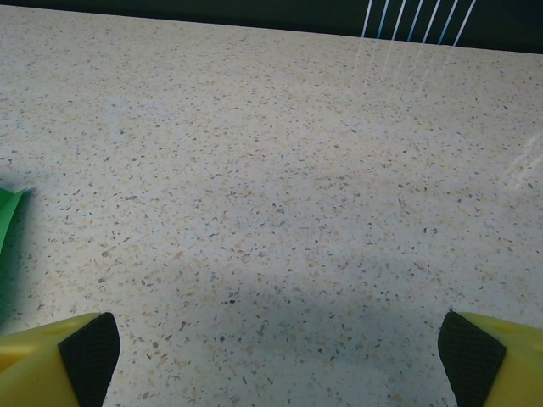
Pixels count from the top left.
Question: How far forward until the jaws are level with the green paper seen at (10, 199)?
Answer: 0.124 m

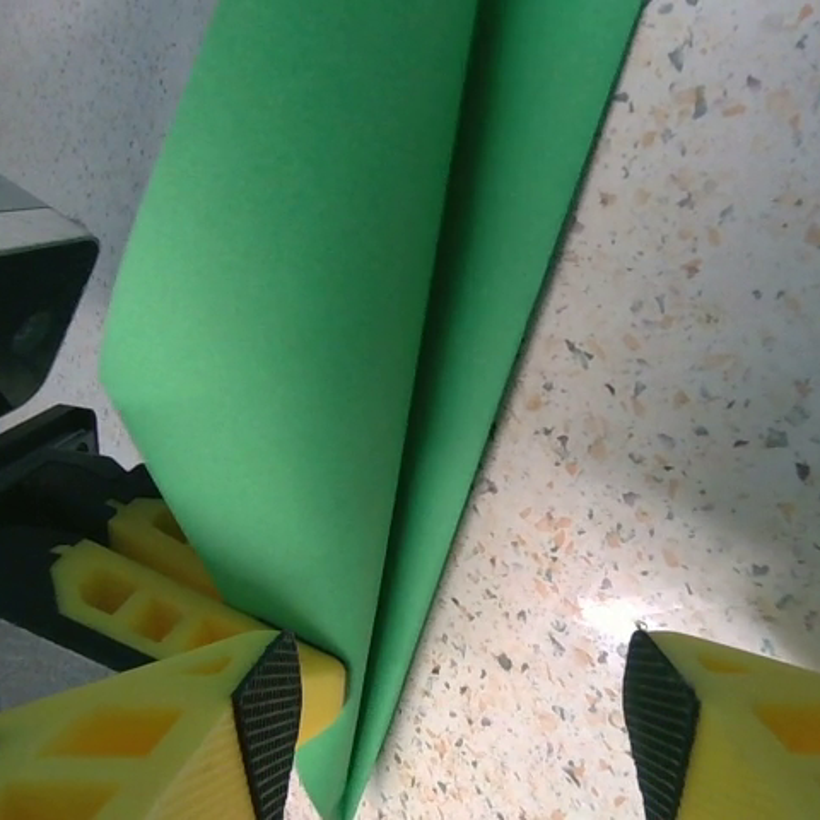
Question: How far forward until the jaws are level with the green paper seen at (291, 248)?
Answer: 0.037 m

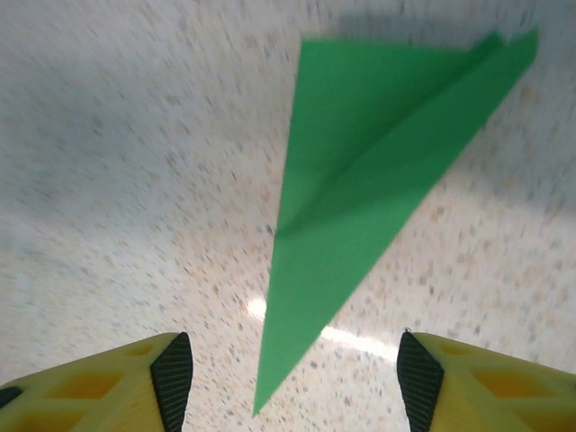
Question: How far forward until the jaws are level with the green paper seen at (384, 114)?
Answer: 0.086 m

